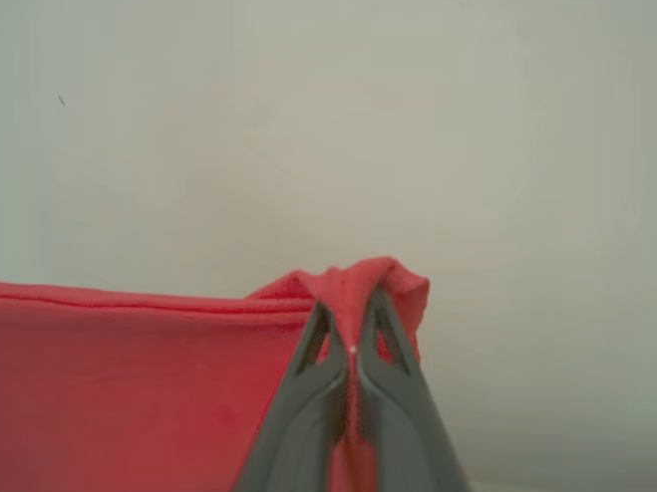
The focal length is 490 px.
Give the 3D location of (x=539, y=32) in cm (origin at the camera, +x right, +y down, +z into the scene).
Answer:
(13.3, -13.4, 30.6)

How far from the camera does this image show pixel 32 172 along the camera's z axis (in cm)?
51.8

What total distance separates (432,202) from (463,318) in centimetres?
10.1

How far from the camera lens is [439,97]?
34.3 centimetres

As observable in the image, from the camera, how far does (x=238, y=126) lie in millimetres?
411

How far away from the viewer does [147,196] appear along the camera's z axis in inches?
18.64

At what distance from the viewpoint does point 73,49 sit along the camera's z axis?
44.5cm

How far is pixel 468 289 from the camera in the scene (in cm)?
38.4

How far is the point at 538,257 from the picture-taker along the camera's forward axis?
0.354 meters

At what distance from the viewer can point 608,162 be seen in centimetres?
31.5

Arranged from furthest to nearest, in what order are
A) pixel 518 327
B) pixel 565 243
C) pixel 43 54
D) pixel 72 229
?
1. pixel 72 229
2. pixel 43 54
3. pixel 518 327
4. pixel 565 243

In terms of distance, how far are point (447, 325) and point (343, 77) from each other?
0.212m

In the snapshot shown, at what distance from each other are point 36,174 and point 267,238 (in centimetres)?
25.8

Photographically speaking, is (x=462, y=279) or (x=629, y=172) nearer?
(x=629, y=172)

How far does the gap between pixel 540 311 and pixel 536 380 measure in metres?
0.067

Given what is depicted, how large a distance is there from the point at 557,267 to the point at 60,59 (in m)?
0.452

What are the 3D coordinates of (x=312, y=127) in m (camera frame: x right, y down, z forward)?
(-0.011, -0.090, 0.386)

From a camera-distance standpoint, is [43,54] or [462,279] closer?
[462,279]

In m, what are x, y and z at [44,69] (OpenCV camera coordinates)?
(-0.251, -0.156, 0.466)

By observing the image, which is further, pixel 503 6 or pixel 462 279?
pixel 462 279

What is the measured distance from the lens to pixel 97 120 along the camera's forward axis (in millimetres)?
463

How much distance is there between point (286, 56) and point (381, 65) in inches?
2.85

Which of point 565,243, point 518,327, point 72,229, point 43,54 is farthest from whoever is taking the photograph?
point 72,229
